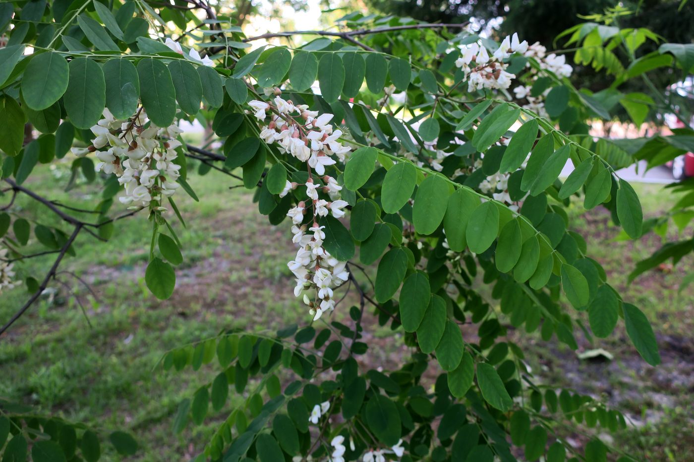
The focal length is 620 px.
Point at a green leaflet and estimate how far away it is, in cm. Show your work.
Position in the image: (85, 93)
Endpoints: (84, 128), (85, 57)
Size in the image = sqrt((85 - 84)^2 + (128 - 57)^2) = 71 px
Actual size: about 4.2 cm
Distance = focal length * actual size / size in the image = 620 * 4.2 / 71 = 36.7 cm
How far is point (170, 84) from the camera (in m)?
0.388
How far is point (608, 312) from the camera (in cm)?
45.4
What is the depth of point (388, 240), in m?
0.432
